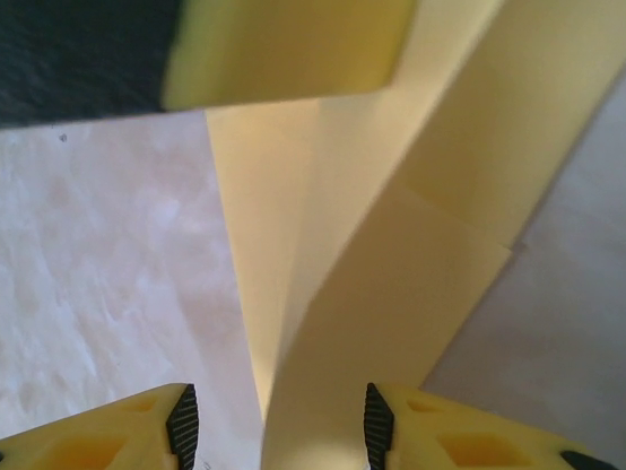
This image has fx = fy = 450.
finger-to-paper at 392,302 gap (centimetres) ... 3
